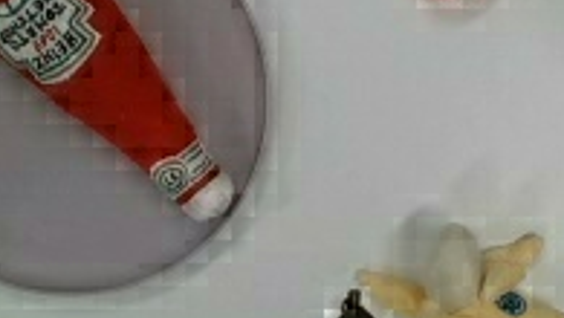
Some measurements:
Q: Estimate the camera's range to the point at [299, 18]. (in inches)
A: 21.7
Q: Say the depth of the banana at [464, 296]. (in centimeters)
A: 52.6
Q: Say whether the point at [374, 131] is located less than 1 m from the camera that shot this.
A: yes
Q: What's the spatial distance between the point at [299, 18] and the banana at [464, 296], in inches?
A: 7.7
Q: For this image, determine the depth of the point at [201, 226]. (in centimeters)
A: 53.3
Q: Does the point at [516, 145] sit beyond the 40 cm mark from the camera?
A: yes
